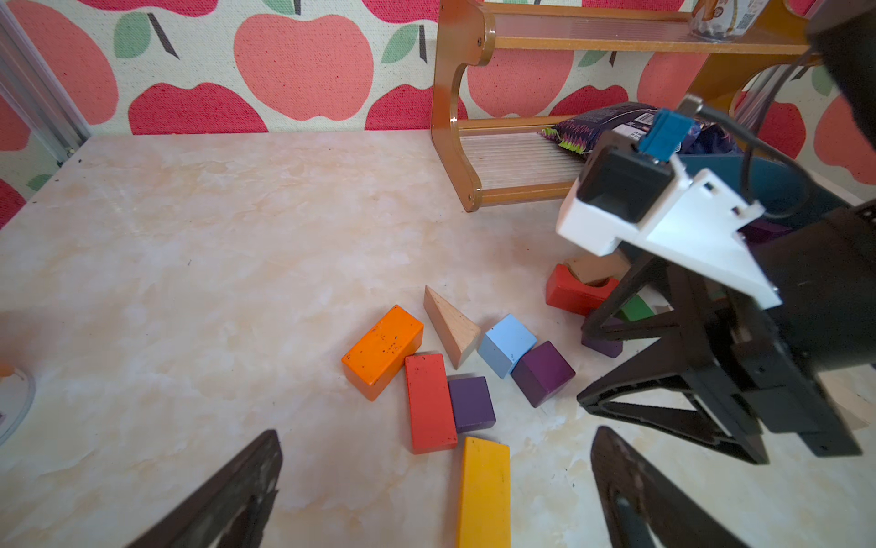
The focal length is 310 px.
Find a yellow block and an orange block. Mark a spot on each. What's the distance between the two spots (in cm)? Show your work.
Yellow block: at (485, 492), depth ≈ 18.3 cm
Orange block: at (372, 362), depth ≈ 21.4 cm
Gap in the image plane ≈ 9.7 cm
Depth gap = 21.4 - 18.3 = 3.1 cm
Distance = sqrt(gap in the image plane^2 + depth gap^2) = sqrt(9.7^2 + 3.1^2) = 10.2 cm
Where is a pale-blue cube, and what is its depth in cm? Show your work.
Location: (509, 339)
Edge pixels: (487, 363), (523, 325)
Size in the image = sqrt((523 - 487)^2 + (363 - 325)^2) = 52 px
Real size ≈ 4.0 cm
Depth = focal length * real size / size in the image = 310 * 4.0 / 52 = 23.8 cm
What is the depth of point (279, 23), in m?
0.407
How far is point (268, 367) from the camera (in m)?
0.236
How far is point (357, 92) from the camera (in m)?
0.483
